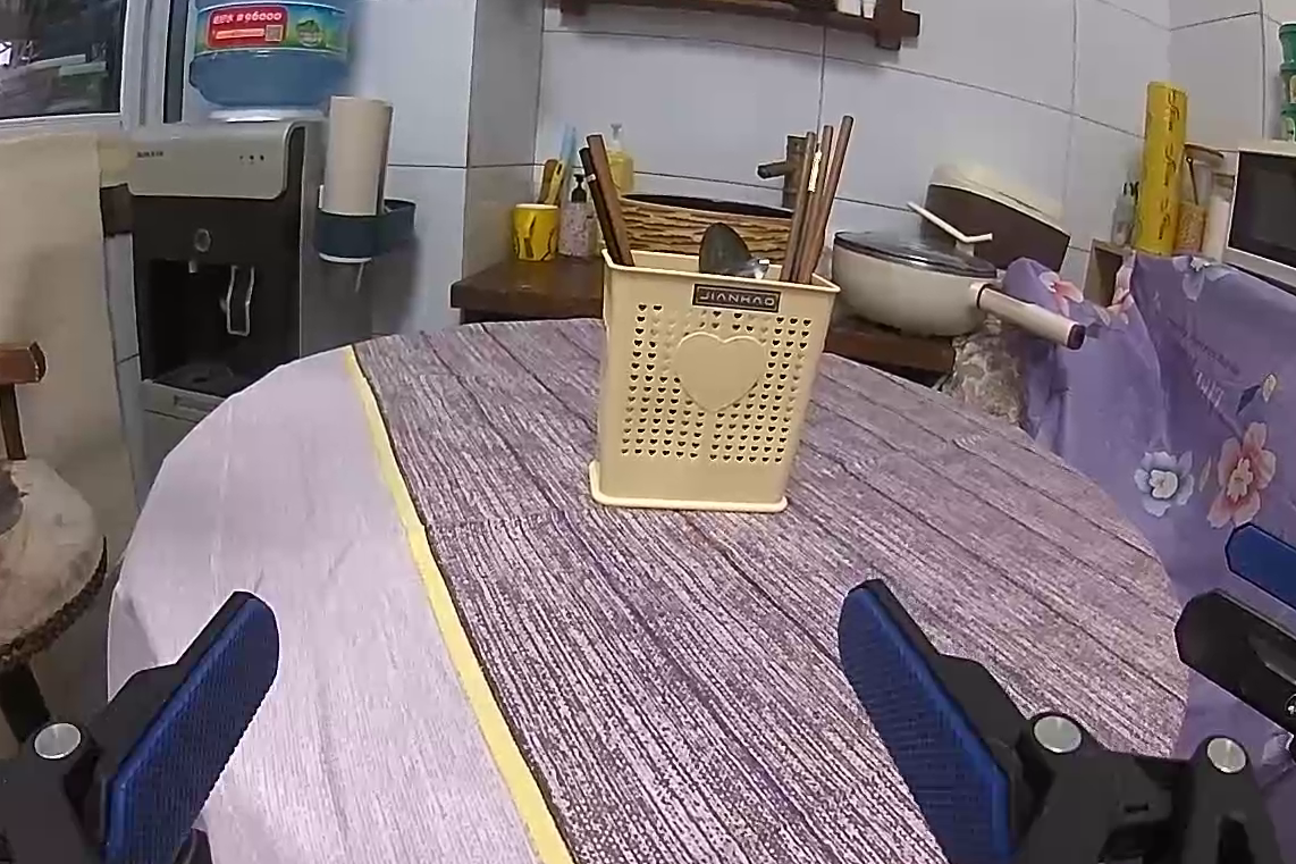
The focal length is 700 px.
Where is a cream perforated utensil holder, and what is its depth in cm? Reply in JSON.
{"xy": [708, 375], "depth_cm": 41.0}
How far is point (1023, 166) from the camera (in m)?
1.189
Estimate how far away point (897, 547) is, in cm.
40.3
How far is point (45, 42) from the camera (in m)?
0.746
